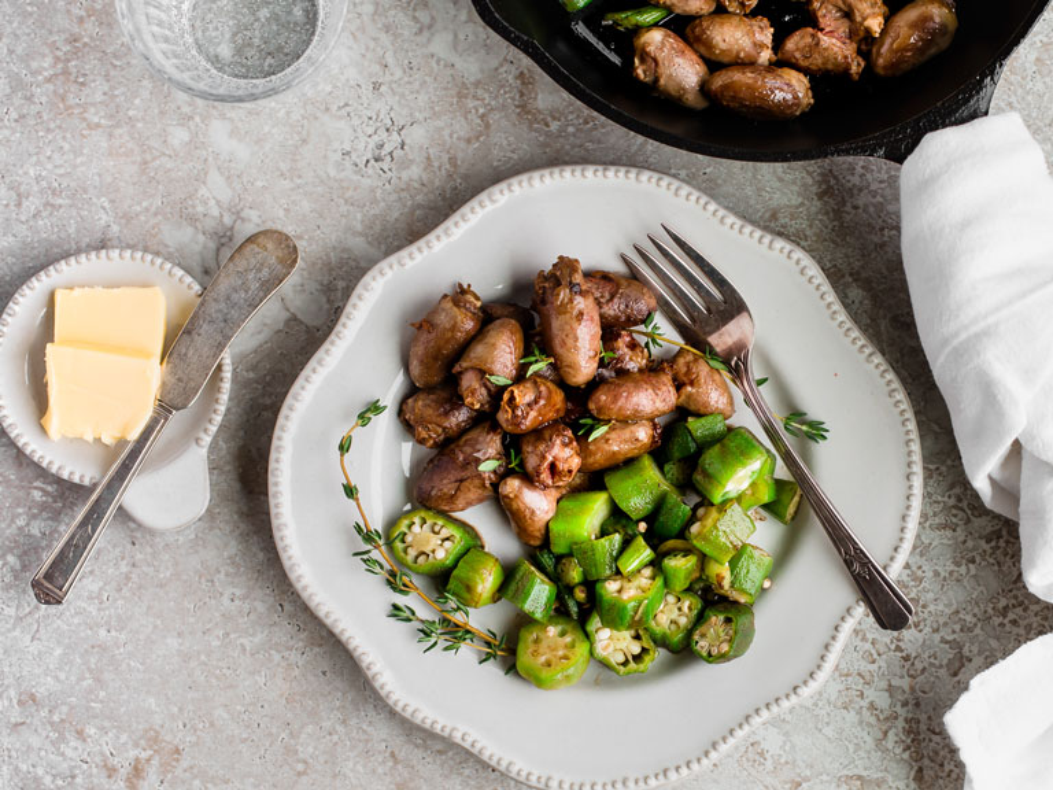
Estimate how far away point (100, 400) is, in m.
0.80
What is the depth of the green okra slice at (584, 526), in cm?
81.5
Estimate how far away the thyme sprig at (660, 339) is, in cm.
82.7
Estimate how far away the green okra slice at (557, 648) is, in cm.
81.8
